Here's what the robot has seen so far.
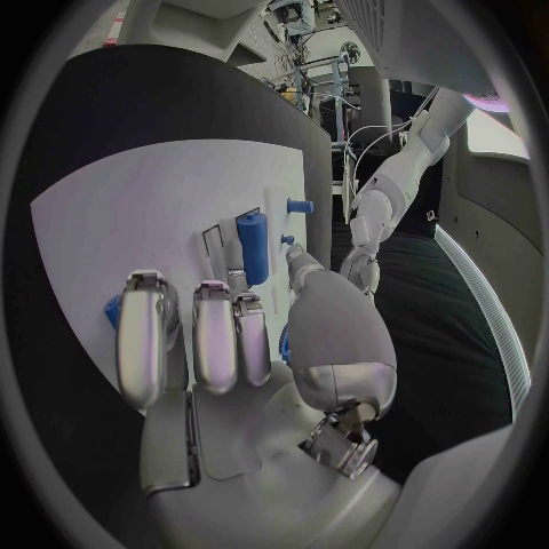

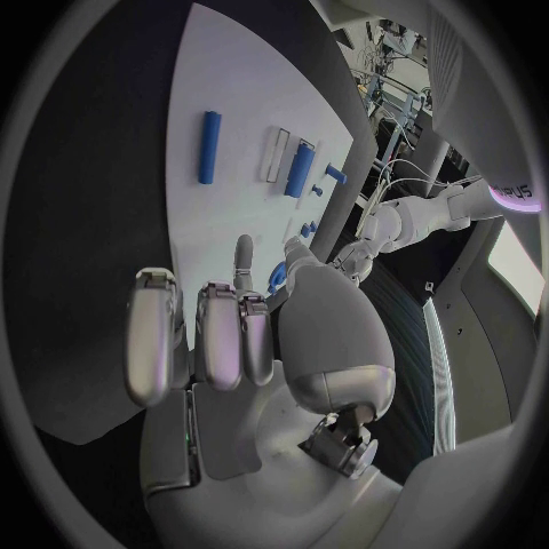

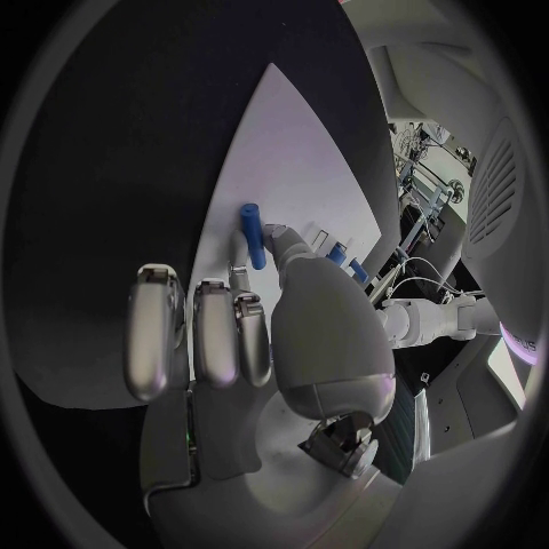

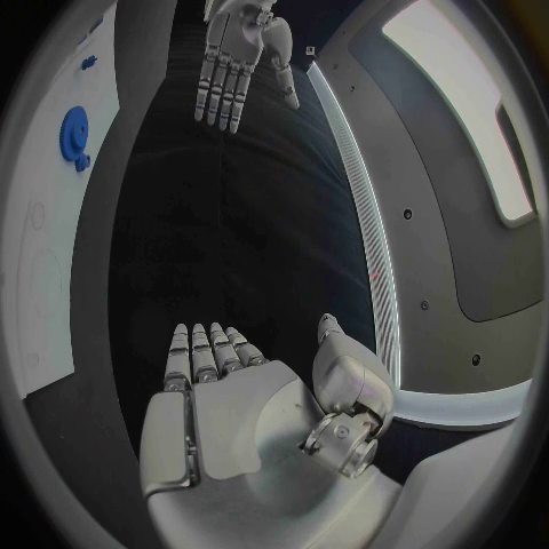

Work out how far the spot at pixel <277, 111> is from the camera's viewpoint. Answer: 43.7 in.
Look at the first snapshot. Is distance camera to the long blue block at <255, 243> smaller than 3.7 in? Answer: No.
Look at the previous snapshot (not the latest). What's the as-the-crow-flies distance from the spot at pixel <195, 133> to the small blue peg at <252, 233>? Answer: 2.8 in.
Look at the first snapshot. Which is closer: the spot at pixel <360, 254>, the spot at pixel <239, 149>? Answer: The spot at pixel <239, 149>.
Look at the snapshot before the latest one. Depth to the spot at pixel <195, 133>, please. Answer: 2.8 in.
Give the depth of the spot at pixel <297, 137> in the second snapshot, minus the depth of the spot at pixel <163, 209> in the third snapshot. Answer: 3.1 in.
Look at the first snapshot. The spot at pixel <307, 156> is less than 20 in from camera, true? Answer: Yes.
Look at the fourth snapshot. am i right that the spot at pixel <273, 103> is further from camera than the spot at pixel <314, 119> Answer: No.
